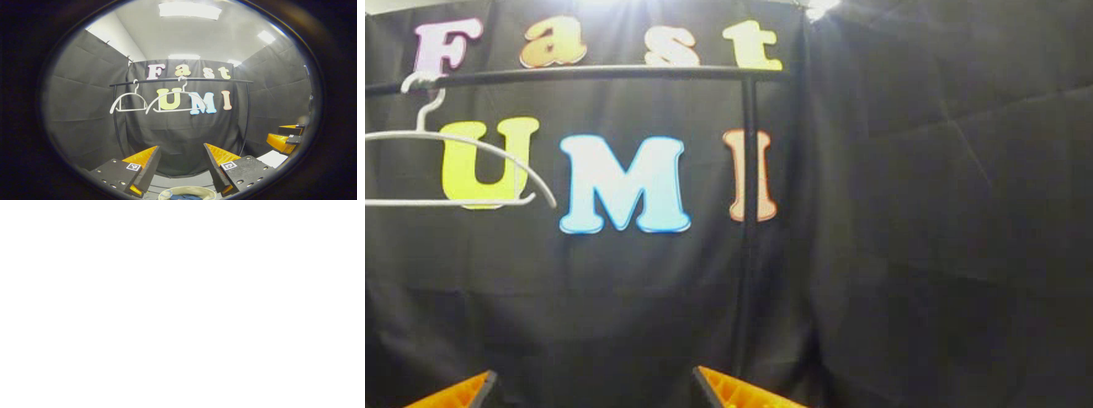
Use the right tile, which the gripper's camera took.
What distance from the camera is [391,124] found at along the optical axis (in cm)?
87.5

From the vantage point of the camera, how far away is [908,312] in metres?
0.846

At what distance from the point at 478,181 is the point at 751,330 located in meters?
0.954

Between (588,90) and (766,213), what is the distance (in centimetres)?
68.8

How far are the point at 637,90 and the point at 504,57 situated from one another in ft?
1.521

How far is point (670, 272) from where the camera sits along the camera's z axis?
1069 mm

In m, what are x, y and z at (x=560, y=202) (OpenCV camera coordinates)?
(-0.452, -0.001, 1.004)

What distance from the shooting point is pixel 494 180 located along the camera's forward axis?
3.196 feet

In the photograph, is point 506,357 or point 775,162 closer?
point 506,357

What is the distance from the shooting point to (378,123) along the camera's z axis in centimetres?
86.4

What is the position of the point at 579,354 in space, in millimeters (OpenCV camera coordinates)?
(-373, 469, 941)

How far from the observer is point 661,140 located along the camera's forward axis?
1128 millimetres

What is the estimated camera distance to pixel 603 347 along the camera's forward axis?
0.967 m

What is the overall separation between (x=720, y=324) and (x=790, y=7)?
1.371 meters

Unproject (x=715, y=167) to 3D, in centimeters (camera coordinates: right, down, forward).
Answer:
(-3.8, -12.1, 117.1)

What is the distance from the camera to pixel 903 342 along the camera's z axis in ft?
2.740

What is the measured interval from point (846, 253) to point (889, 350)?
0.345m

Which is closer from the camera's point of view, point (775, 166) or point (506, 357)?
point (506, 357)

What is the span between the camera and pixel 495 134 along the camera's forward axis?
987 millimetres

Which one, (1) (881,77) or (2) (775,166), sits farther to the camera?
(2) (775,166)

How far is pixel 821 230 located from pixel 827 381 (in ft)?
1.651
